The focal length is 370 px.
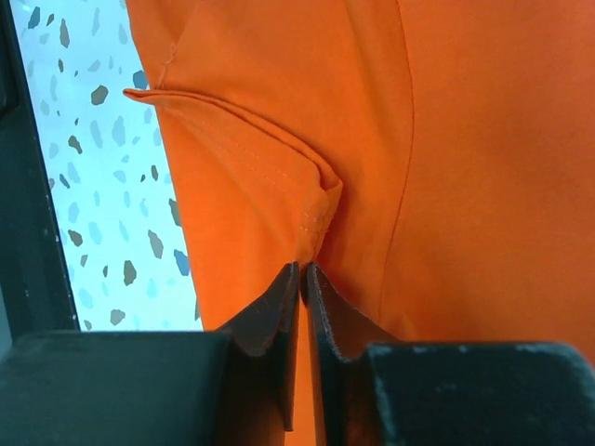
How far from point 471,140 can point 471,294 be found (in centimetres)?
5.9

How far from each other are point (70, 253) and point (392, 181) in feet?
0.905

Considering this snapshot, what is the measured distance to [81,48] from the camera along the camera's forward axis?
262mm

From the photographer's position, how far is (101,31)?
9.79 inches

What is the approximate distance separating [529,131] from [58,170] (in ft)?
1.069

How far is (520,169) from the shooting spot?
0.131 m

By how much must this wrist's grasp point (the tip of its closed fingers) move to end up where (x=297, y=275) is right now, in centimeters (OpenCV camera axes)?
(-0.2, 0.0, -1.0)

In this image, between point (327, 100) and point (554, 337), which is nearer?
point (554, 337)

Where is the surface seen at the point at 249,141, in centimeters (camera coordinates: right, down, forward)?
(-2.7, -4.3, 17.8)

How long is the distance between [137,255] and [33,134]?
0.505 feet

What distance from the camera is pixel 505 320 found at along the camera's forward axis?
0.458ft

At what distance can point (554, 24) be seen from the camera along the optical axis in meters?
0.120

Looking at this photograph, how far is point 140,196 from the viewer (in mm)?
247

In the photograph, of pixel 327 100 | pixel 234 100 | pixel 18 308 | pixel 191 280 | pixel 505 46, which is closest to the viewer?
pixel 505 46

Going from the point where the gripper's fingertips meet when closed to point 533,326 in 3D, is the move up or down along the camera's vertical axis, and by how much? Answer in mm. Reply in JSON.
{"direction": "down", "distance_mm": 19}

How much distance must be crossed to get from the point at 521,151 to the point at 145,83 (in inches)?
8.56

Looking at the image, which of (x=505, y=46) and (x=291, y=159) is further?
(x=291, y=159)

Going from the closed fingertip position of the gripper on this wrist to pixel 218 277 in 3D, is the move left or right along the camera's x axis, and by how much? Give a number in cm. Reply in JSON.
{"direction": "left", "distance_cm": 4.8}

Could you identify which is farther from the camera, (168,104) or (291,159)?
(168,104)

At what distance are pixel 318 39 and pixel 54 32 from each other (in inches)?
9.35

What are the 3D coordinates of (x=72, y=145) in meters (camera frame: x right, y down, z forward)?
(-0.179, -0.065, 0.280)

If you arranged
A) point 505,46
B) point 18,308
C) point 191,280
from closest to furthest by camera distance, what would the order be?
point 505,46
point 191,280
point 18,308

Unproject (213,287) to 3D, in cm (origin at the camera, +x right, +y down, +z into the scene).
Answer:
(-5.3, 3.4, 21.1)

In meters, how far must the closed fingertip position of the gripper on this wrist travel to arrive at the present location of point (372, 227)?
0.037

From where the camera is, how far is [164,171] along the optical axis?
0.767 ft

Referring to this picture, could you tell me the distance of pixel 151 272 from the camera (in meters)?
0.251

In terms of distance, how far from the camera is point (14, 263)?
0.335m
